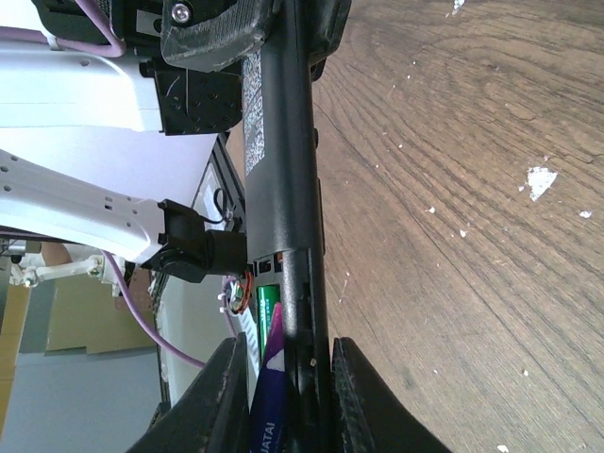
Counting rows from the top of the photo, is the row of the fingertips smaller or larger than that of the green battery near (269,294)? The row number is larger for the fingertips.
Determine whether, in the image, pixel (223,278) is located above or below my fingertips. Pixel (223,278) appears above the fingertips in the image.
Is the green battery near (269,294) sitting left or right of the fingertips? Confirmed: left.
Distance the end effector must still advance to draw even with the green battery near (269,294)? Around 1.3 cm forward.
